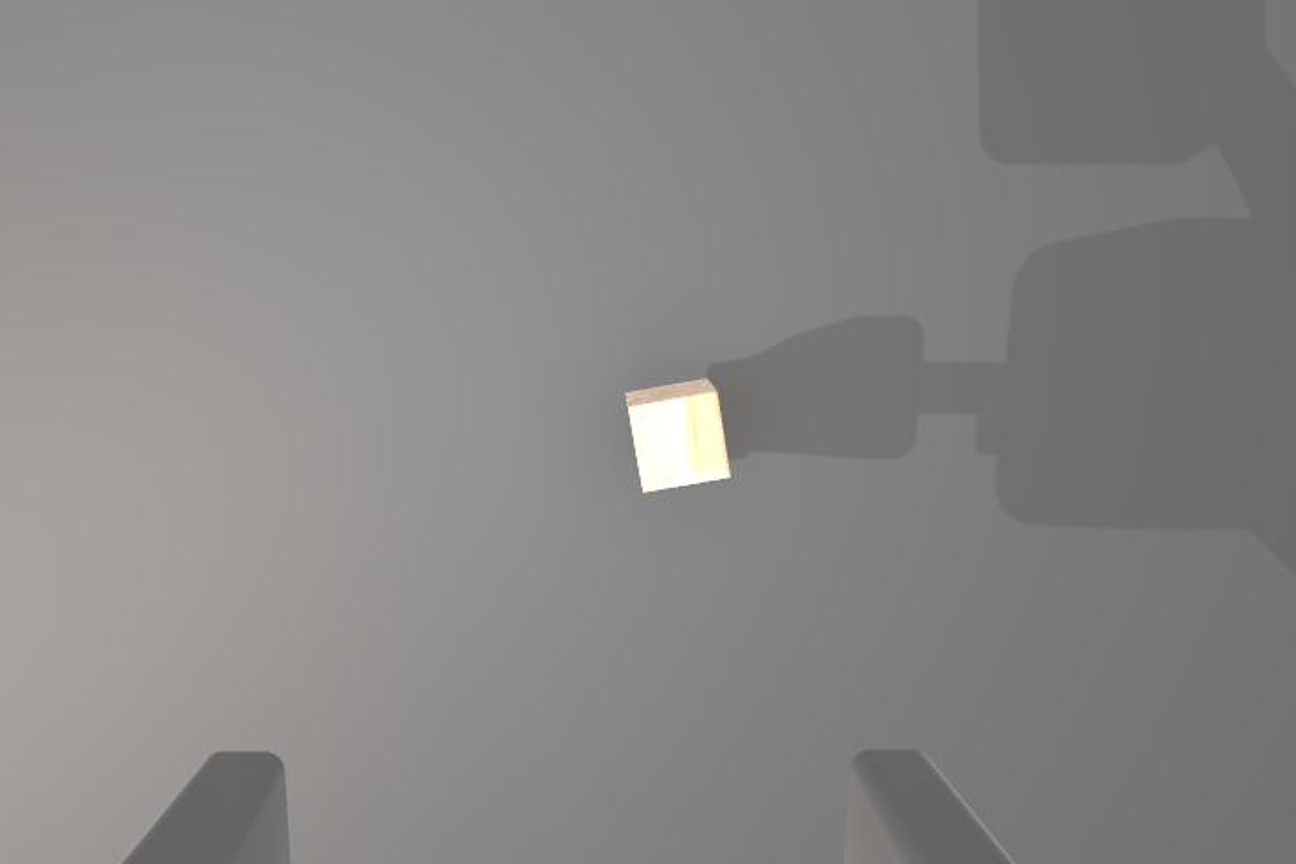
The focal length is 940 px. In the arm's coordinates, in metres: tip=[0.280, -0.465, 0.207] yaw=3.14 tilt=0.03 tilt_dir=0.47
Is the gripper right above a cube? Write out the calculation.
Cube: pixel (677, 434)
Going straight down, the gripper lands at: (586, 422)
Gap right in the image ≈ 0.031 m
Gap up in the image ≈ 0.002 m
Image right, in the arm's axes = (cos(yaw), sin(yaw)) = (cos(3.14), sin(3.14)) = (-1.000, 0.002)
Image up, in the arm's axes = (-sin(yaw), cos(yaw)) = (-0.002, -1.000)
Move = gap right × image right + gap up × image up = 0.031 × (-1.000, 0.002) + 0.002 × (-0.002, -1.000) = (-0.031, -0.002) m
Target = tip + move = (0.280, -0.465) + (-0.031, -0.002) = (0.249, -0.467) m
Distance to move = √((-0.031)² + (-0.002)²) = 0.031 m
Lined up (within 0.02 m)? 0.031 ≥ 0.02, so no
